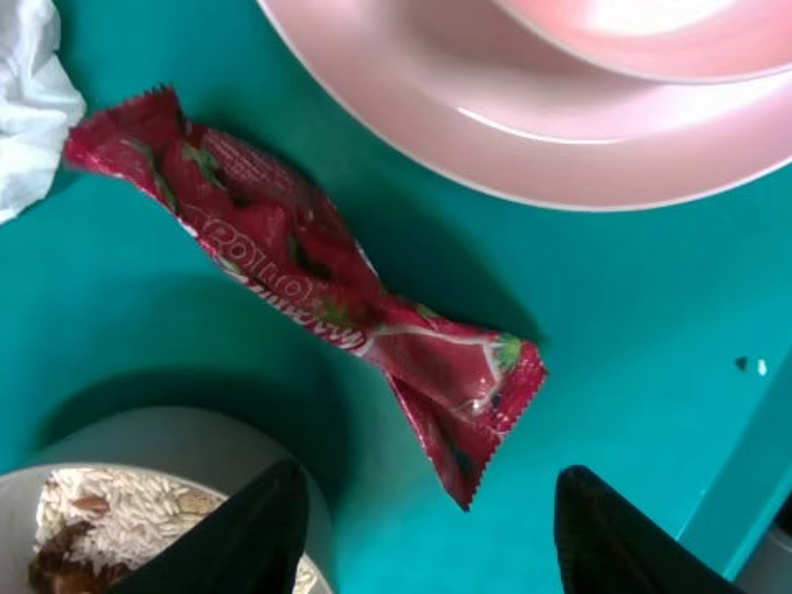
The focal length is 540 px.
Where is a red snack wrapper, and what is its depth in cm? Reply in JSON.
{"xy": [462, 370], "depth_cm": 15.2}
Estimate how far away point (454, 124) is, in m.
0.134
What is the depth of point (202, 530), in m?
0.067
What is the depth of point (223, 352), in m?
0.171
